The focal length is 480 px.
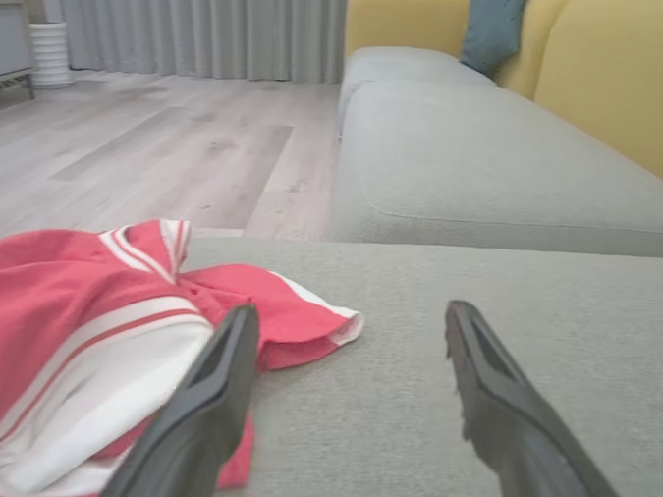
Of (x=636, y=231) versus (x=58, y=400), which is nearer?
(x=58, y=400)

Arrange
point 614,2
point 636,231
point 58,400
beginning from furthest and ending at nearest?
point 614,2 > point 636,231 > point 58,400

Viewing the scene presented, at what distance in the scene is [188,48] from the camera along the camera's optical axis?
3688mm

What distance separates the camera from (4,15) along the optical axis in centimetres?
248.0

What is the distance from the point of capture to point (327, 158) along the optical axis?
202.4 cm

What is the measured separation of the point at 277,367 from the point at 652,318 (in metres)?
0.291

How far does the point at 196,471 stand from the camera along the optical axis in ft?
0.233

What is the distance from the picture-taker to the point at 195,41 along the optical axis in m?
3.668

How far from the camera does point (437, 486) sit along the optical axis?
0.754 ft

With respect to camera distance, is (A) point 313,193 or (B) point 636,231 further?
(A) point 313,193

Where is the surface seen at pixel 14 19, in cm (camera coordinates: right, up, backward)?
(-165.3, 119.7, -256.7)

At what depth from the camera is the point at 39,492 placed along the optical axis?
22.3 cm

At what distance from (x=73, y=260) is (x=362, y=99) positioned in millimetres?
1189

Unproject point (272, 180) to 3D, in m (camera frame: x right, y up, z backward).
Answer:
(-0.210, 0.243, -1.750)

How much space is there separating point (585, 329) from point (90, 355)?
1.078 feet

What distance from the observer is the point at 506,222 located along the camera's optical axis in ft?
2.122

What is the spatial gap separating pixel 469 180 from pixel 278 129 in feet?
5.992

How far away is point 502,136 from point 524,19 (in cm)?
105.2

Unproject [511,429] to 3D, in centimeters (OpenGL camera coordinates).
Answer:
(2.8, -2.8, -7.2)

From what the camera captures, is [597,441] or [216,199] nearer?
[597,441]

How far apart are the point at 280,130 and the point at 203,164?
0.645 metres

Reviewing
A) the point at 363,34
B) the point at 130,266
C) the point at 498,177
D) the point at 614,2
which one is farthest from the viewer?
the point at 363,34

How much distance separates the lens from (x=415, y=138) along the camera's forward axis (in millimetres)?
895
